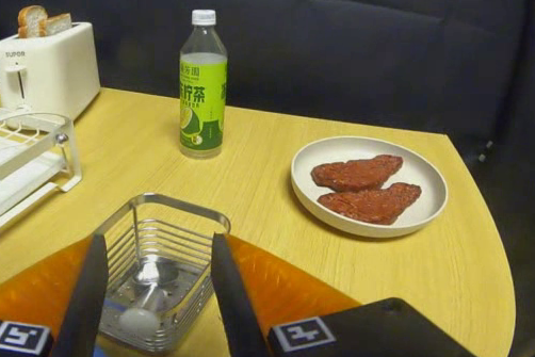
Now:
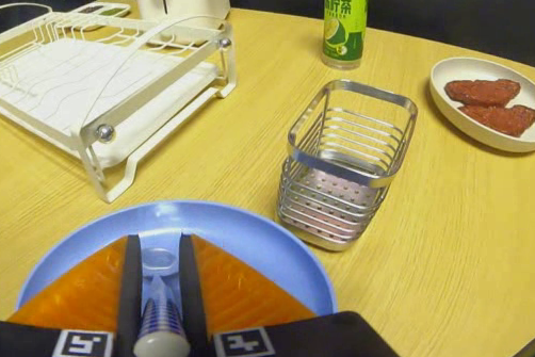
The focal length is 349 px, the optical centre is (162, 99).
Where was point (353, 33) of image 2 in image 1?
[208, 122]
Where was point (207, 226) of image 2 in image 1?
hidden
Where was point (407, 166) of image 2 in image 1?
hidden
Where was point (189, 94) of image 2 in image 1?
[30, 186]
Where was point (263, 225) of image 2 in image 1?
hidden
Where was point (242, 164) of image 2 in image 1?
hidden
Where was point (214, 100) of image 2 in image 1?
[55, 194]
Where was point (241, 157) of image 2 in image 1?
hidden
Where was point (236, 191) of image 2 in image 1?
hidden
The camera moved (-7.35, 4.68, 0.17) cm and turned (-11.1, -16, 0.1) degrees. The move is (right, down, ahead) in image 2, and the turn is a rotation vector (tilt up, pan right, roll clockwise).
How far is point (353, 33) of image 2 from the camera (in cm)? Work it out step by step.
Same point in image 1: (208, 122)
Lens distortion: too large to triangulate
Estimated depth ≈ 39.1 cm
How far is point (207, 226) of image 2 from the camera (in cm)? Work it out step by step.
Same point in image 1: hidden, so can't triangulate
Estimated depth ≈ 21.5 cm
